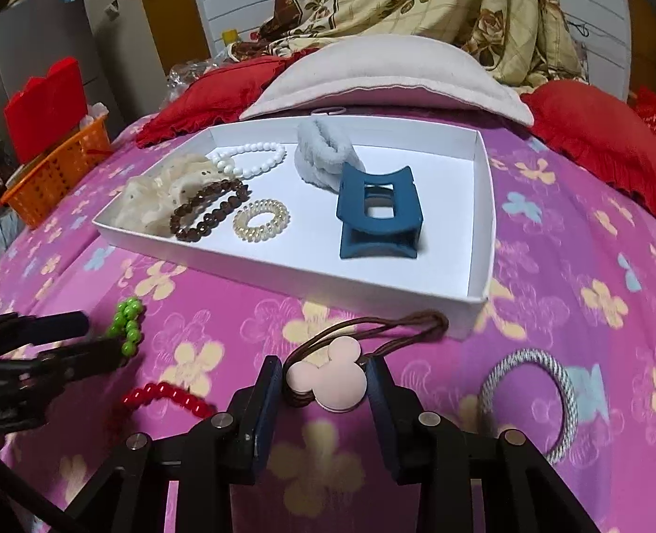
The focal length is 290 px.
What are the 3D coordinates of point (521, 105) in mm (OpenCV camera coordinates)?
(255, -220, 278)

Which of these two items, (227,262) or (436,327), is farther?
(227,262)

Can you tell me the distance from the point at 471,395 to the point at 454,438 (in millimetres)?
55

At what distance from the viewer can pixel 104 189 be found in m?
0.385

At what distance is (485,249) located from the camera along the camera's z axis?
0.132 metres

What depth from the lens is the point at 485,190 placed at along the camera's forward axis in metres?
0.171

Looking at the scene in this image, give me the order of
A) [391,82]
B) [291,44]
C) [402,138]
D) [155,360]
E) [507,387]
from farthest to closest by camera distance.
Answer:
[291,44]
[391,82]
[402,138]
[155,360]
[507,387]

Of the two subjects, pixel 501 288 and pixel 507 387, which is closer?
pixel 507 387

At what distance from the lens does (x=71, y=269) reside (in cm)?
22.5

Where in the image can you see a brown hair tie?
(327, 379)

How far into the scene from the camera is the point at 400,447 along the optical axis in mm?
67

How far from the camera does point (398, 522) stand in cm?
7.7

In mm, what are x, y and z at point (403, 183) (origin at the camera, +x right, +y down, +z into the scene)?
(48, -54, 177)

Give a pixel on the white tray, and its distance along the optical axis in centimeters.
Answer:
(478, 303), 10.4 centimeters

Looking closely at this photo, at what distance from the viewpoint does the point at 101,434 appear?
0.109 meters

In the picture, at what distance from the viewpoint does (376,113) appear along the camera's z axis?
1.236 ft

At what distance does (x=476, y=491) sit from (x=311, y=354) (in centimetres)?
10.1

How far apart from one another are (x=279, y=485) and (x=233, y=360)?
6.8 centimetres

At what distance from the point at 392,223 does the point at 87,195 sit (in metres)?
0.556
